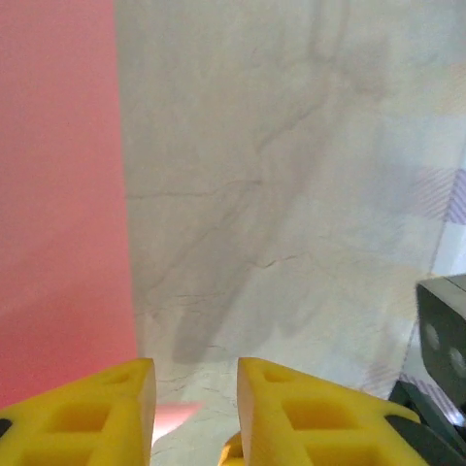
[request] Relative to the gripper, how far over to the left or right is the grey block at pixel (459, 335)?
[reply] 9.1 centimeters right
